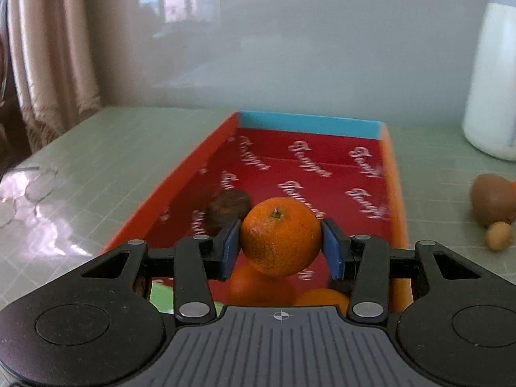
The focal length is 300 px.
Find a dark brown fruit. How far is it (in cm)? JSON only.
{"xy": [494, 194], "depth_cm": 21.0}
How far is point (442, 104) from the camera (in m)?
0.44
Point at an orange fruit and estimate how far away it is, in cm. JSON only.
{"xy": [280, 232], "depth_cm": 11.9}
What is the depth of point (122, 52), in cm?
54.6
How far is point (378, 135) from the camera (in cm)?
30.3
